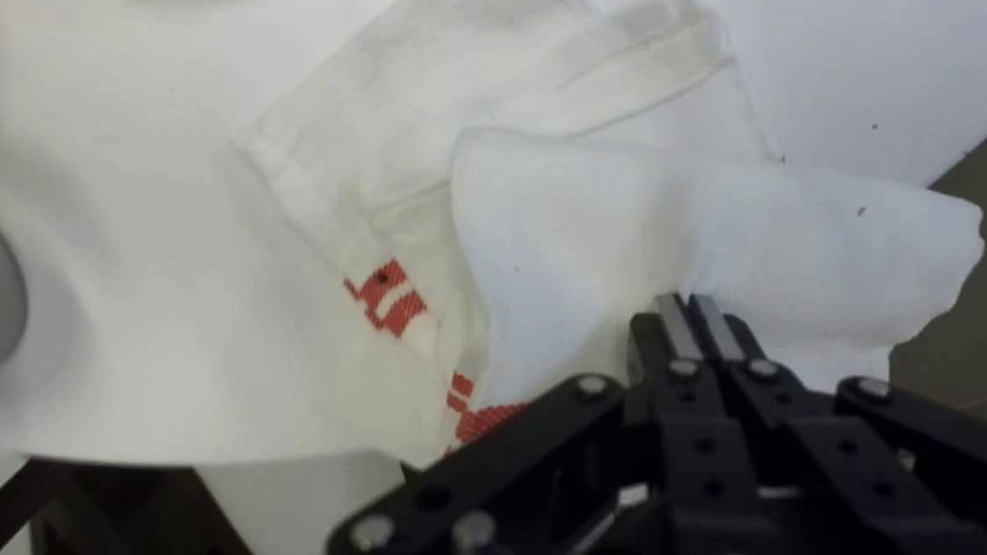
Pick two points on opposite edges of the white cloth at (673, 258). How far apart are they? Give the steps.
Actual size: about 14.0 cm
Edges: (470, 268), (981, 245)
Size in pixels = sqrt((981 - 470)^2 + (268 - 245)^2) = 512 px
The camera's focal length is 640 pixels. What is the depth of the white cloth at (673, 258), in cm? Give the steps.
Depth = focal length * actual size / size in pixels = 640 * 14.0 / 512 = 17.5 cm
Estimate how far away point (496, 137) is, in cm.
17.7
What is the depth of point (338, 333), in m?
0.27
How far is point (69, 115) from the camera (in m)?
0.25
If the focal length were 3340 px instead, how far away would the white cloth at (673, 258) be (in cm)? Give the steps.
Depth = focal length * actual size / size in pixels = 3340 * 14.0 / 512 = 91.3 cm
